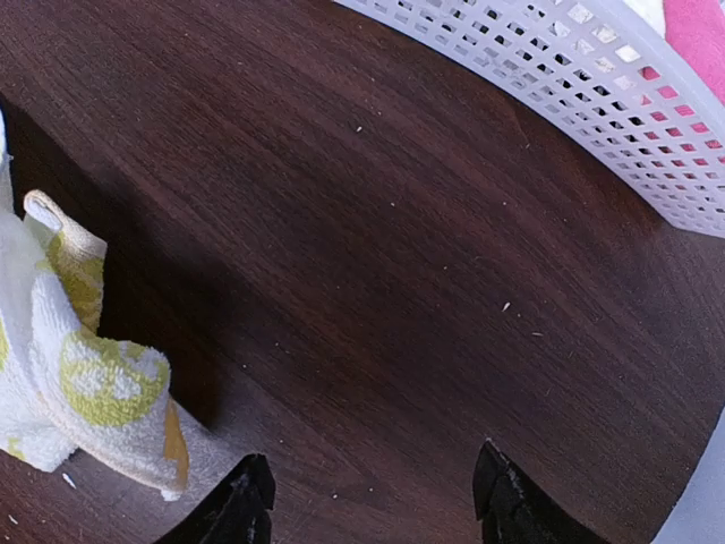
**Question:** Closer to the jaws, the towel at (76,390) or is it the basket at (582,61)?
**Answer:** The towel

